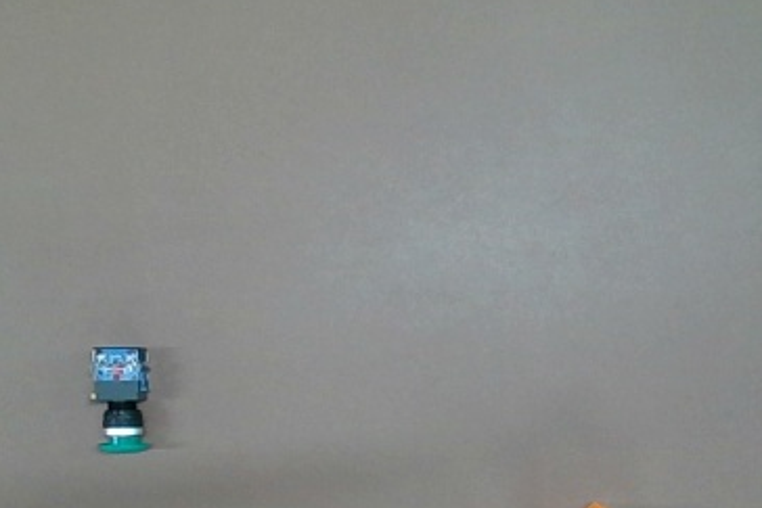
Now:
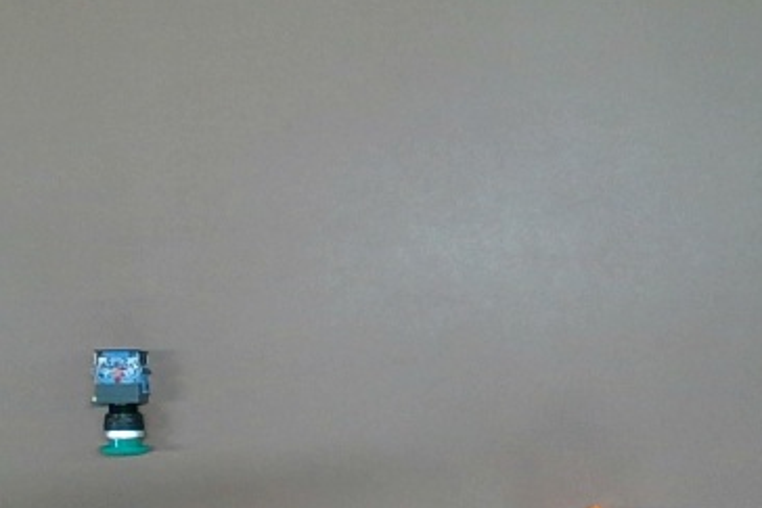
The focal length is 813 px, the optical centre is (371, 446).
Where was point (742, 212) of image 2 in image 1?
[741, 208]
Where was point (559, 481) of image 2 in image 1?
[559, 479]
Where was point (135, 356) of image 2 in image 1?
[133, 353]
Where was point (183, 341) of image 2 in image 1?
[182, 339]
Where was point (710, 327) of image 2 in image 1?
[710, 323]
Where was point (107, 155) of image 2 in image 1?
[106, 153]
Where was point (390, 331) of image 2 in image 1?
[389, 328]
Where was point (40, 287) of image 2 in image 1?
[39, 285]
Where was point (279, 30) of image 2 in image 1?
[278, 27]
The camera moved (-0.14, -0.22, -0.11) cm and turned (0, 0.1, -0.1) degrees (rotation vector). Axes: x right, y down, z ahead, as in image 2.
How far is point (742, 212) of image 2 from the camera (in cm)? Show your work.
Same point in image 1: (741, 208)
Lens distortion: small
With the camera's turn undone = (741, 208) rotated by (0, -0.1, 0.1) degrees = (740, 209)
Disparity in y = 209 - 212 = -3 px, too small to triangulate
Depth ~ 59.5 cm
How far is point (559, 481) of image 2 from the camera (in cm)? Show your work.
Same point in image 1: (559, 479)
Lens distortion: small
With the camera's turn undone = (559, 479) rotated by (0, -0.1, 0.1) degrees = (557, 479)
Disparity in x = 557 - 559 = -2 px, too small to triangulate
Depth ~ 62.5 cm
